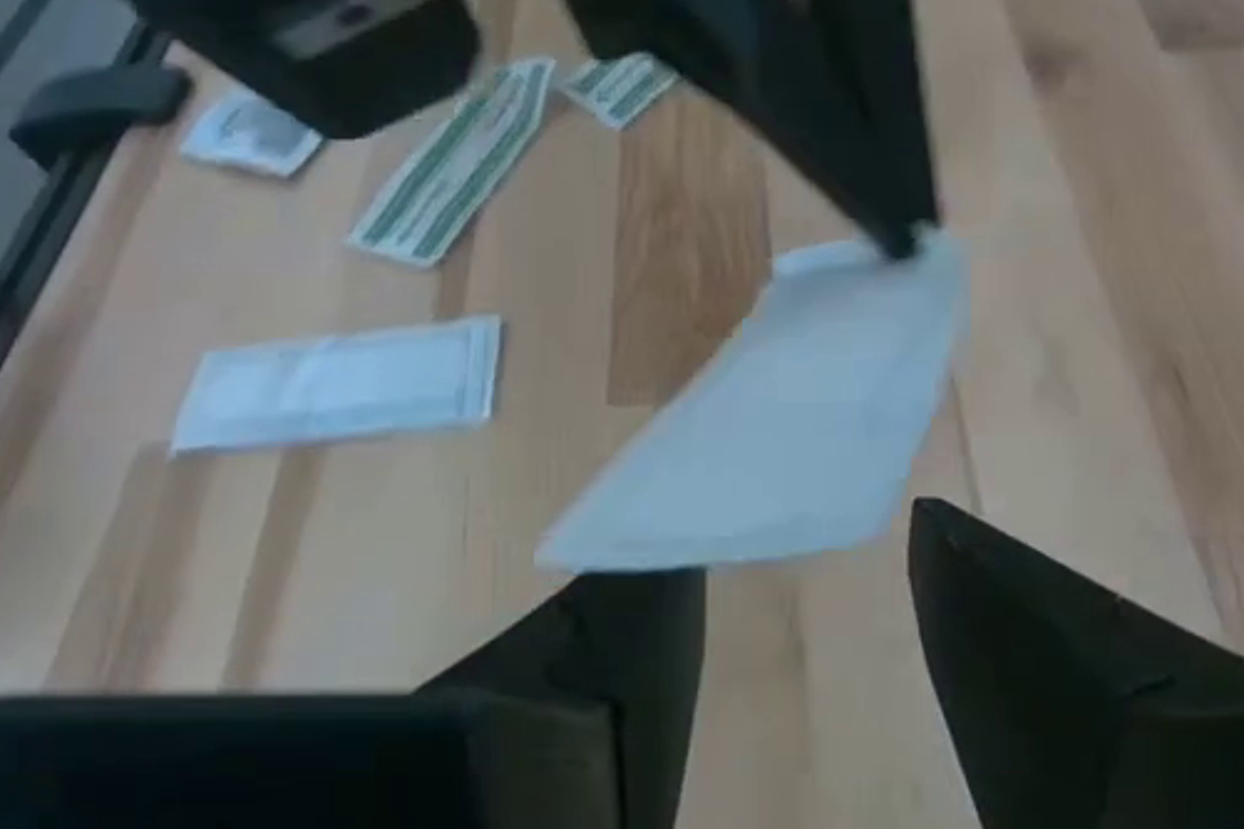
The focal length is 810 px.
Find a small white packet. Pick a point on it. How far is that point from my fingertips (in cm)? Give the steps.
Where the fingertips would meet: at (819, 525), depth ≈ 10.9 cm
Small white packet: at (398, 378), depth ≈ 22.3 cm
Forward = object depth − fingertip depth = 22.3 − 10.9 = 11.4 cm
Right of the fingertips ≈ -10.5 cm
Down from the fingertips ≈ -2.1 cm
Distance = √(forward² + right² + down²) = √(11.4² + (-10.5)² + (-2.1)²) = 15.6 cm
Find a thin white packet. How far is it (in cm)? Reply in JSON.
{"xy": [778, 460], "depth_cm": 10.3}
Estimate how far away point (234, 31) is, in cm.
13.9
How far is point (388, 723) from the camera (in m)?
0.035
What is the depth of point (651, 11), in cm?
13.3
